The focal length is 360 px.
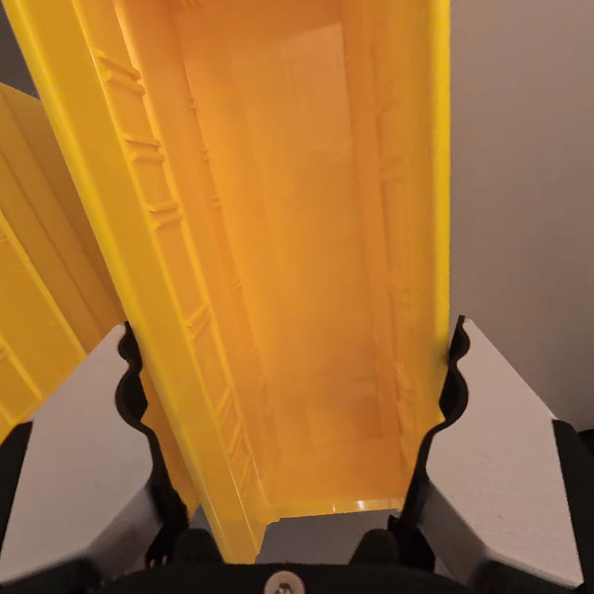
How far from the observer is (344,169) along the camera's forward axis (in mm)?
193

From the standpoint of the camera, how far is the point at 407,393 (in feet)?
0.507

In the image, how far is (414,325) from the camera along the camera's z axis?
5.25 inches

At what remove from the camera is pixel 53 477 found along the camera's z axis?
6.6 centimetres

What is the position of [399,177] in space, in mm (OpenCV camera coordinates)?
(36, -41, 133)

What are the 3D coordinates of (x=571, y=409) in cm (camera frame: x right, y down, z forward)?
(23.5, 9.7, 29.6)

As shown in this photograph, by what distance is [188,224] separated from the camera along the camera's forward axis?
0.163m

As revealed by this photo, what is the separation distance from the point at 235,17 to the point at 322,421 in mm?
219

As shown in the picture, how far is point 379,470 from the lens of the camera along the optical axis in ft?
0.678

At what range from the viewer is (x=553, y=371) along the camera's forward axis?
0.286 meters

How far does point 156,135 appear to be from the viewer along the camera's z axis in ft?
0.493

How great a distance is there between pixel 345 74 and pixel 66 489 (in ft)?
0.631

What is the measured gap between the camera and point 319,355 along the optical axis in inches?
8.80

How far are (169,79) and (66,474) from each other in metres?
0.161

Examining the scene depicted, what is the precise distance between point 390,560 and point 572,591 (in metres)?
0.027

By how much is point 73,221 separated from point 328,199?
0.145 m

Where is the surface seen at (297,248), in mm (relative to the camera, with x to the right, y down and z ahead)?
(0, -25, 207)

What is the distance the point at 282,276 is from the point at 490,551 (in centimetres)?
17.2
